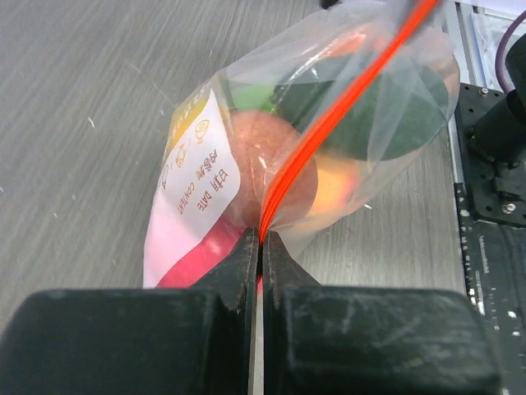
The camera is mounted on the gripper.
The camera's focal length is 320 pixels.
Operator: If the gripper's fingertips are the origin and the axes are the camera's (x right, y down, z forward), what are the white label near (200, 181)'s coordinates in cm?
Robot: -2.9, -2.5, 0.9
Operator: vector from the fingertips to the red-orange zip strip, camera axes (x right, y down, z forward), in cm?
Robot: 1.2, -2.6, -1.7
